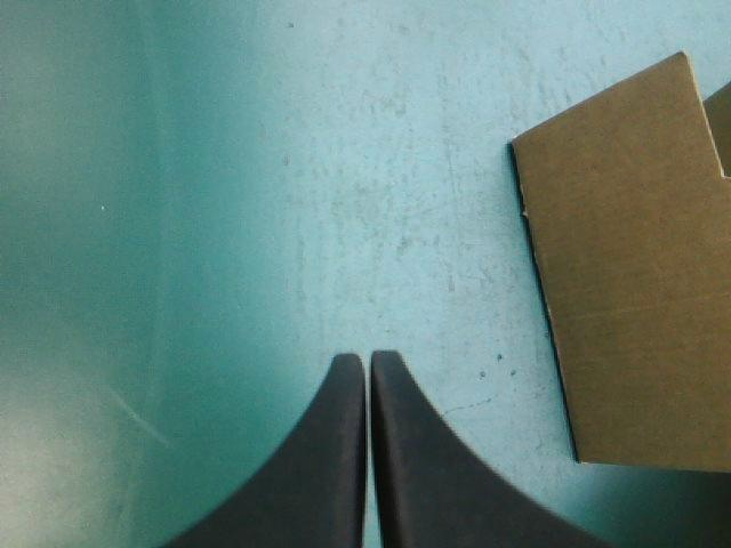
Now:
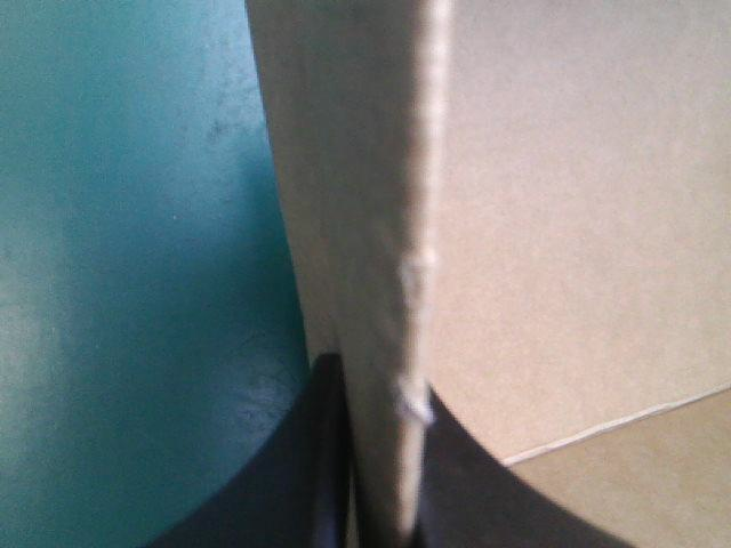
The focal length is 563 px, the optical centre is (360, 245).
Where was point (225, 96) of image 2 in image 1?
[408, 217]
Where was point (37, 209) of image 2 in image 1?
[278, 311]
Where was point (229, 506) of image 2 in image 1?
on the gripper
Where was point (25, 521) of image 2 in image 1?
out of view
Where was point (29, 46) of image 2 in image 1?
[271, 192]
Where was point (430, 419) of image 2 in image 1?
moved
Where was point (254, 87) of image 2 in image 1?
[428, 209]
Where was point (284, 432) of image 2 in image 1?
on the gripper
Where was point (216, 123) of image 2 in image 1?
[403, 238]
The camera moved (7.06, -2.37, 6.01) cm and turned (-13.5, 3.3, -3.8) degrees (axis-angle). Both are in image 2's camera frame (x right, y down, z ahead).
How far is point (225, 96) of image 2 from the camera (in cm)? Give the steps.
Match in image 1: (408, 217)
Lens distortion: small
Corrected for the turn = (408, 217) rotated by (13.5, -3.3, 3.8) degrees = (383, 83)
Shift in x = 383 - 225 = 158 px
Pixels from centre = 383 - 360 = 23 px
Depth = (focal length * move right - pixels from centre * move ahead) / shift = (563 * 7.06 - 23 * 6.01) / 158 = (3974.78 - 138.23) / 158 = 3836.55 / 158 = 24.3 cm
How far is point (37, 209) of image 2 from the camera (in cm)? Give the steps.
Match in image 1: (278, 311)
Lens distortion: small
Corrected for the turn = (278, 311) rotated by (13.5, -3.3, 3.8) degrees = (244, 171)
Shift in x = 244 - 37 = 207 px
Pixels from centre = 244 - 360 = -116 px
Depth = (focal length * move right - pixels from centre * move ahead) / shift = (563 * 7.06 - (-116) * 6.01) / 207 = (3974.78 - (-697.16)) / 207 = 4671.94 / 207 = 22.6 cm
